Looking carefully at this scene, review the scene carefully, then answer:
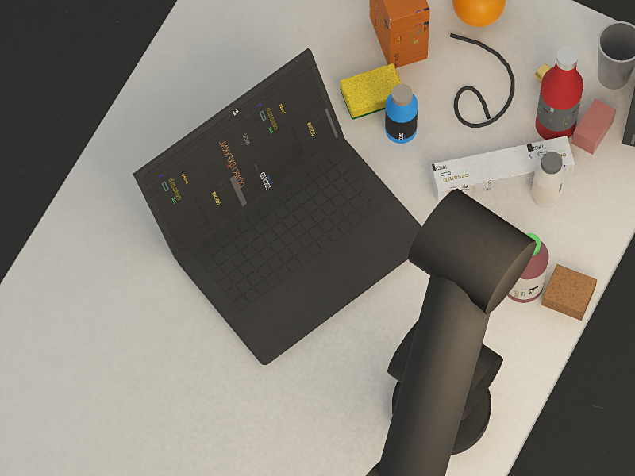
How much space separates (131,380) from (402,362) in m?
0.451

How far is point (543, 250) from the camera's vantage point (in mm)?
3255

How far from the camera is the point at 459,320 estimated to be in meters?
2.795

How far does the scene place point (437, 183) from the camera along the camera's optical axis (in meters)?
3.396

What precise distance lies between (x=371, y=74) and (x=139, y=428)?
635 mm

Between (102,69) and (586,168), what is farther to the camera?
(102,69)

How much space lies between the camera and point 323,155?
135.56 inches

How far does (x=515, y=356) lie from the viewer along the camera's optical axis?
10.937 feet

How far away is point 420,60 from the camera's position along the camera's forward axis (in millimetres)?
3510

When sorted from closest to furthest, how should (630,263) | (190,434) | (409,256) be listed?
(409,256)
(190,434)
(630,263)

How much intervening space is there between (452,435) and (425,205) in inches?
25.32

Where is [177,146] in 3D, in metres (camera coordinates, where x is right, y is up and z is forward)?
(-0.196, 0.129, 3.262)

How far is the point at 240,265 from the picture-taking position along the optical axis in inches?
133.14

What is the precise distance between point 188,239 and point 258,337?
17.8 cm

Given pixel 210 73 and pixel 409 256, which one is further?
pixel 210 73

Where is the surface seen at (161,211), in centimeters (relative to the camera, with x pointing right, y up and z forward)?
(-22.2, 3.8, 331.3)

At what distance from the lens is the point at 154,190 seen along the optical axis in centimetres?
328.1

